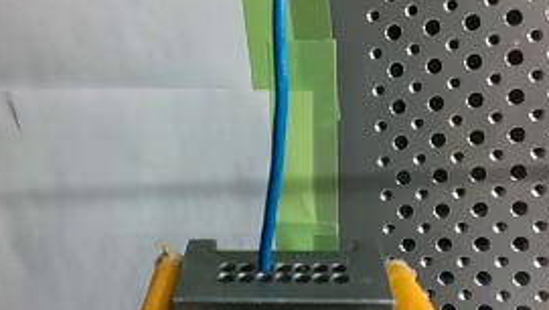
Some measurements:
Need the farther of pixel (501,1) and pixel (96,171) from the camera.
pixel (96,171)

I want to know how far pixel (29,266) is from the camera. Answer in mm.
457

Given 800 mm, is pixel (521,67) nearer the camera than that? Reply YES or NO.
YES

Between pixel (497,142) and pixel (150,11), what's closest to the camera?
pixel (497,142)

